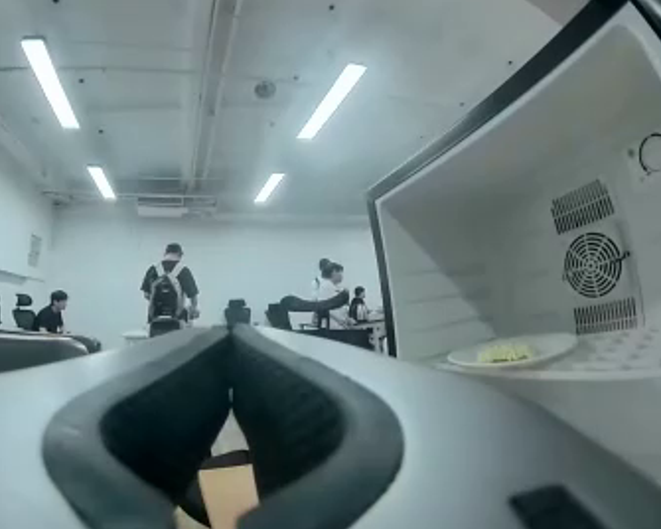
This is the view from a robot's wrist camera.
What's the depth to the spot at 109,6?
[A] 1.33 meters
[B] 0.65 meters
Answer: A
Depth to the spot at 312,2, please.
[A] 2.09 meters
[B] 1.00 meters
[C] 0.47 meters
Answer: A
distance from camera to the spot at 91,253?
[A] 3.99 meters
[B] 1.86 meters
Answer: A
